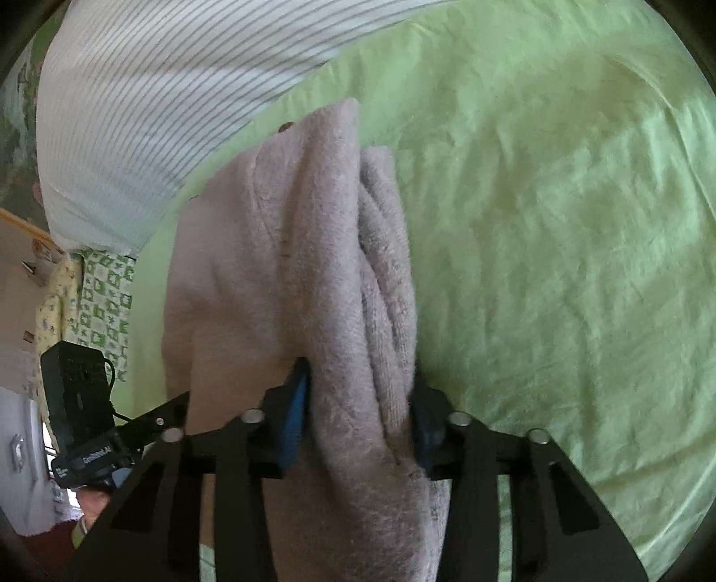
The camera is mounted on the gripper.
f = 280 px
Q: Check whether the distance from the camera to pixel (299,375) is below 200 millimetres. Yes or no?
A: yes
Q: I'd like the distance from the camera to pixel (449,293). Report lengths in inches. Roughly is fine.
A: 4 inches
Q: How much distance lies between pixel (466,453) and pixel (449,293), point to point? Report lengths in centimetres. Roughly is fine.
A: 6 centimetres
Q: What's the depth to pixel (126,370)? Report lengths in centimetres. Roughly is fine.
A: 52 centimetres
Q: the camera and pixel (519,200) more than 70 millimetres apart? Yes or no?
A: yes
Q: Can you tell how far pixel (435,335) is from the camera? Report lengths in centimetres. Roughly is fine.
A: 11 centimetres
